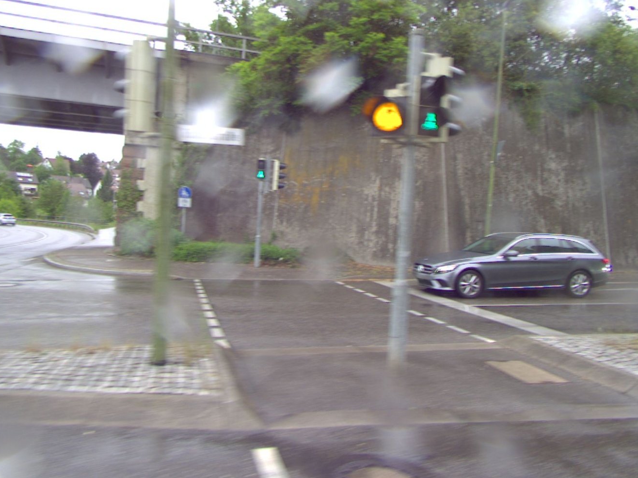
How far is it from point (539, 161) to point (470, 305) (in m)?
9.35

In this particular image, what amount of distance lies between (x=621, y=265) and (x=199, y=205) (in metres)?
14.5

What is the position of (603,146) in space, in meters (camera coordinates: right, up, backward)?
(9.99, 3.15, -18.01)

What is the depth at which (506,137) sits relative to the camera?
54.3 feet

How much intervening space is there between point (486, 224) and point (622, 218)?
547 centimetres

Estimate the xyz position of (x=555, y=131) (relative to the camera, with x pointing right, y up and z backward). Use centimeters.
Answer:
(803, 354, -1726)

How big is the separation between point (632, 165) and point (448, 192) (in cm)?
747

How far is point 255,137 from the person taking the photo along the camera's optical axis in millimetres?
17676

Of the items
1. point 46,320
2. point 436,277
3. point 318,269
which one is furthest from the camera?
point 318,269

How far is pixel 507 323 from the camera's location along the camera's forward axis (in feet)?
26.0

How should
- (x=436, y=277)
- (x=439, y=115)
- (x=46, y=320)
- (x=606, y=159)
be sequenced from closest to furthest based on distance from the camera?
1. (x=439, y=115)
2. (x=46, y=320)
3. (x=436, y=277)
4. (x=606, y=159)

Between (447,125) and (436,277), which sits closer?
(447,125)

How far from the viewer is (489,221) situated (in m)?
16.0

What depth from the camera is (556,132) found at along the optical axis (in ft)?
56.8

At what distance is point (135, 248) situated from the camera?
1712cm

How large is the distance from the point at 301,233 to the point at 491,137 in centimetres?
679

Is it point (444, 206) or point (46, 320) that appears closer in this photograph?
point (46, 320)

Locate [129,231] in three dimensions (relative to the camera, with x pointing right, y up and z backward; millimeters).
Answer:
(-7098, 257, -17226)

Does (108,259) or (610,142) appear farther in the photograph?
(610,142)

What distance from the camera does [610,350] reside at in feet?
18.8

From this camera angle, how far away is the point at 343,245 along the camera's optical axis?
1602 cm

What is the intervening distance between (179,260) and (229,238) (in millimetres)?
2451

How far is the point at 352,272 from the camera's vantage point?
541 inches
